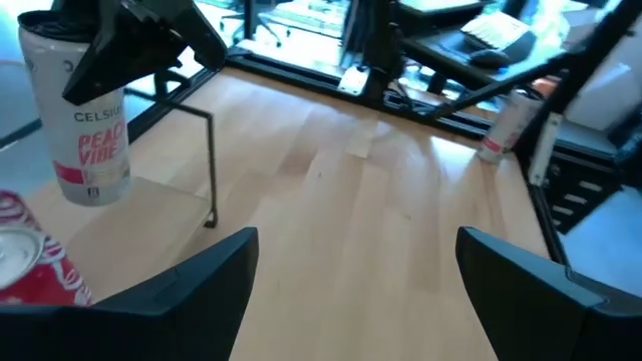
Prompt: Along the hand's own axes, what displacement gets it to the Coke can at (x=41, y=280), in centimeters? Format: JSON Count right and up and forward as positive.
Response: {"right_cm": -19.1, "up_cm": -7.3, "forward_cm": 7.5}

